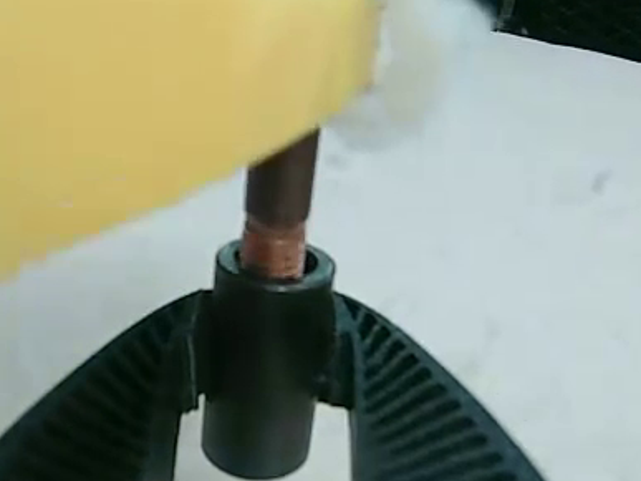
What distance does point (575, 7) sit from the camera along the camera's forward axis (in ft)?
2.218

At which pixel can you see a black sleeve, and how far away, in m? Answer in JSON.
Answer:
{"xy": [267, 382], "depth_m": 0.124}

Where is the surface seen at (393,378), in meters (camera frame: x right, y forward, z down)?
(0.011, 0.111, 0.020)

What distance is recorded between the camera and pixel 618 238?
1.008 ft

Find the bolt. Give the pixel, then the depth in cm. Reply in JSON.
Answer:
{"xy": [285, 191], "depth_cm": 11.3}

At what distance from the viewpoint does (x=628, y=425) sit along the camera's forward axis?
0.237 m

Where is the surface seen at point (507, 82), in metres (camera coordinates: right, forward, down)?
(0.104, 0.415, -0.088)

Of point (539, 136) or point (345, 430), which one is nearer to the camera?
point (345, 430)

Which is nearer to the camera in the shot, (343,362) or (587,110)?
(343,362)

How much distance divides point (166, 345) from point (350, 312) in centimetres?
3.4

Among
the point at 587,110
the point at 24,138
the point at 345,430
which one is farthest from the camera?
the point at 587,110

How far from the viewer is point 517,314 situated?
27.3 centimetres

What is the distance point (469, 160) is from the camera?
35.3 centimetres

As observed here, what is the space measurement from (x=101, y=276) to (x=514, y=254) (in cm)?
16.2

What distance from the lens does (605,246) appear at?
0.303m

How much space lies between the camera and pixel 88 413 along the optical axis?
98 mm

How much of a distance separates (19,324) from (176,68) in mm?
224

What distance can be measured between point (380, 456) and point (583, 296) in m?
0.208

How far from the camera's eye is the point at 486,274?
29.1cm
